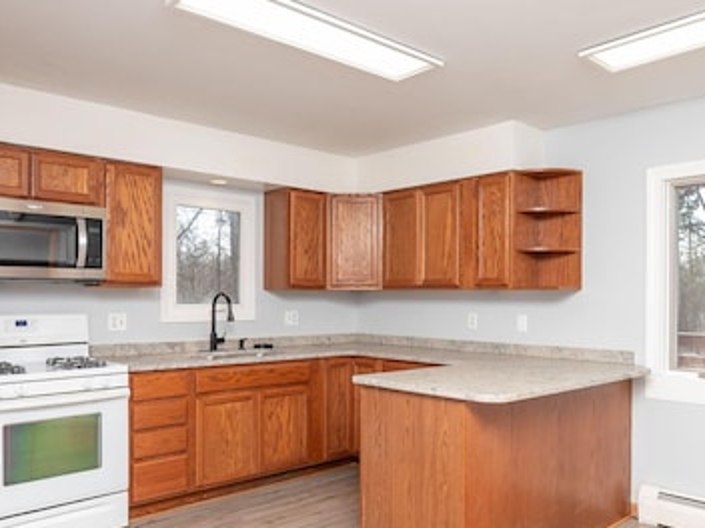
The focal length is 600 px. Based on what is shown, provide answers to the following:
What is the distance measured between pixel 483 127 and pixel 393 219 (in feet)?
3.21

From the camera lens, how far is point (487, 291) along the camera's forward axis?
4485mm

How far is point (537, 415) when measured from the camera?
297 centimetres

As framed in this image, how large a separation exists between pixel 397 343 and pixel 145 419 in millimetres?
2336

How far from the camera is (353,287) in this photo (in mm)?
4906

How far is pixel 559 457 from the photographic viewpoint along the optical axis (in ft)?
10.2

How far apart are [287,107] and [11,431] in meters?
2.43

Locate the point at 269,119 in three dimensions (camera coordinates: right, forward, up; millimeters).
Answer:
(-565, 4115, 960)

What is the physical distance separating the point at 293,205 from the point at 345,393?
4.96ft

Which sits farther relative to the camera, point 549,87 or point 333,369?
point 333,369

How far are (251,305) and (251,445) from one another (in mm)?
1245

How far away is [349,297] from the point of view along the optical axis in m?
5.52

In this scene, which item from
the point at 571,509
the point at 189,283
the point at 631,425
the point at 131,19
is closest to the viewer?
the point at 131,19

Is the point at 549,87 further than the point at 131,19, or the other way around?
the point at 549,87

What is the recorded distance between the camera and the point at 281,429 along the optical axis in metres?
4.13

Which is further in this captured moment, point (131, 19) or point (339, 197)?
point (339, 197)

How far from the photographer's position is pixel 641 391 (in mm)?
3733

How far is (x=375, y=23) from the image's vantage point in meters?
2.73

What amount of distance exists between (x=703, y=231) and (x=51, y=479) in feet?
12.9

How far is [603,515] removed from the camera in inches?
136

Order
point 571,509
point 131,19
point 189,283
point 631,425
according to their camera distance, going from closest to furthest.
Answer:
point 131,19 < point 571,509 < point 631,425 < point 189,283

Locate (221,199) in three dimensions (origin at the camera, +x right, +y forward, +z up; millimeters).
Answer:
(-1027, 4703, 493)

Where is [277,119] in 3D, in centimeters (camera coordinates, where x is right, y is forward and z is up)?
(-51, 412, 96)
